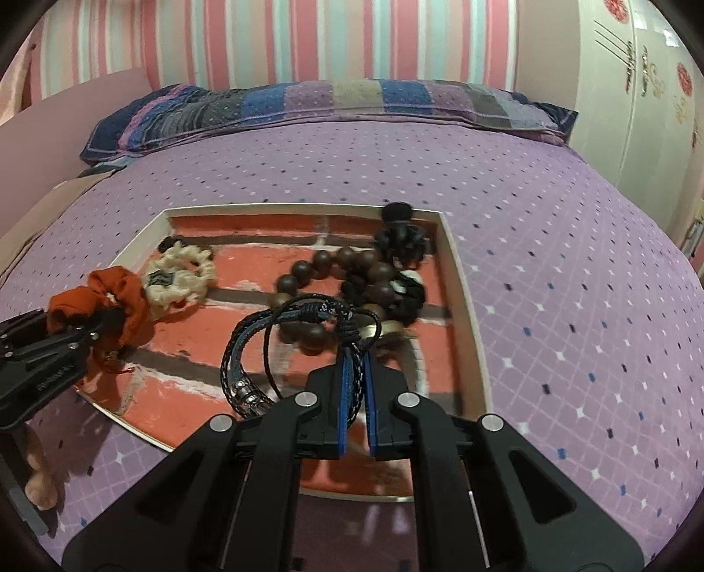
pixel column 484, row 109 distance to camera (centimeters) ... 76.3
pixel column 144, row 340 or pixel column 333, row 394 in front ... pixel column 333, row 394
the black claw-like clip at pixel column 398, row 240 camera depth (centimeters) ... 22.2
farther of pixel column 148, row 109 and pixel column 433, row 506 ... pixel column 148, row 109
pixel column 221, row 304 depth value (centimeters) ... 21.0
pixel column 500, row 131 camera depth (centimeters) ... 77.3
